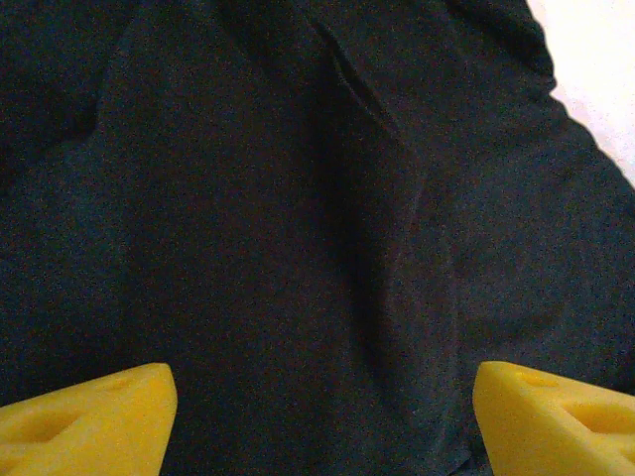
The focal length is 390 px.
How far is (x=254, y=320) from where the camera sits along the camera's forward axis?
0.139 metres

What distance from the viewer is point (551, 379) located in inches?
3.10

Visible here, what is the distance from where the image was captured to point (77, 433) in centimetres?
6.2

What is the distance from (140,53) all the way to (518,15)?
0.219 metres

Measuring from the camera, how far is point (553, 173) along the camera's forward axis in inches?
11.05

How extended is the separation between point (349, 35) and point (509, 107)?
0.130 metres

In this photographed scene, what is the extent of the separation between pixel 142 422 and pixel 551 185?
0.973 ft

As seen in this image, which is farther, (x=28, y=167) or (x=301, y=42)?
(x=301, y=42)

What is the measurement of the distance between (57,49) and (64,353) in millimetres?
83

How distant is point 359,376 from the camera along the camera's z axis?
0.540ft

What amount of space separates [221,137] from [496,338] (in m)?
0.195

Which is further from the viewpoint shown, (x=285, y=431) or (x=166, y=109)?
(x=285, y=431)

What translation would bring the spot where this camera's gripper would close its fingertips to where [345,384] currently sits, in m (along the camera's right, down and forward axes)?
(0.010, 0.025, 0.066)

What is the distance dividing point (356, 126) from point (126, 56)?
84mm

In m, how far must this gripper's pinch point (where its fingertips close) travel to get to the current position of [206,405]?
0.056

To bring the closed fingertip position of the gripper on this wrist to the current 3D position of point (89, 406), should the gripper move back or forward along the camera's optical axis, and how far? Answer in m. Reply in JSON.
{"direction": "back", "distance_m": 0.023}

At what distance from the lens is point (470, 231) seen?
21.9 centimetres

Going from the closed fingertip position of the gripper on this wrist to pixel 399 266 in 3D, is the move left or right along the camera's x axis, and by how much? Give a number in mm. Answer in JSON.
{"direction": "right", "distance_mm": 35}

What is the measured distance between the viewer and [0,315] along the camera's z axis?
3.89 inches

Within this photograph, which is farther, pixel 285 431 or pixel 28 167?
pixel 285 431

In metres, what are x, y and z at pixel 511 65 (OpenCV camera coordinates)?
(0.121, -0.107, 0.242)

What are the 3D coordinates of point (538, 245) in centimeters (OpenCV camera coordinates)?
(15.2, 0.6, 26.7)

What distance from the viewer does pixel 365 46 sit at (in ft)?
0.563

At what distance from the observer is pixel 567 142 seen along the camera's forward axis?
0.964 ft

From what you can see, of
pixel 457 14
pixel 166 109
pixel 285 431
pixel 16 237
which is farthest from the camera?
pixel 457 14

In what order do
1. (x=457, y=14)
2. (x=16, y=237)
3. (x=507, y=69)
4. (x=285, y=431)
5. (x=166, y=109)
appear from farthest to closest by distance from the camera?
(x=507, y=69)
(x=457, y=14)
(x=285, y=431)
(x=166, y=109)
(x=16, y=237)

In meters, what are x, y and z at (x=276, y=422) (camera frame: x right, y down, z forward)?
(-0.015, 0.069, 0.144)
